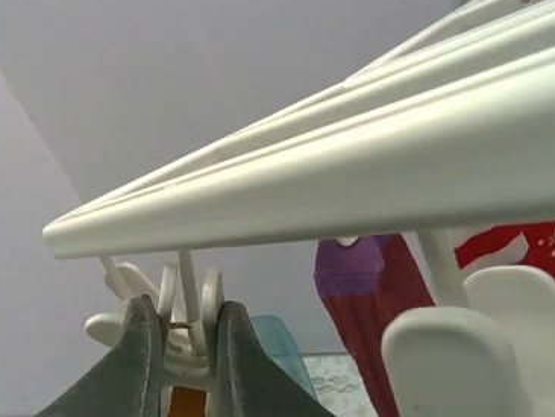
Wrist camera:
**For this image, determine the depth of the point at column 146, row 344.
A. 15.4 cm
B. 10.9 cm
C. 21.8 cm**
B

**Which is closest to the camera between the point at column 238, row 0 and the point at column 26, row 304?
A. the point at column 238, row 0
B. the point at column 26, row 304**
A

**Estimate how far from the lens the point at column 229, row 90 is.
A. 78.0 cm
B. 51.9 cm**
A

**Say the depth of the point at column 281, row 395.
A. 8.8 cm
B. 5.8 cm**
A

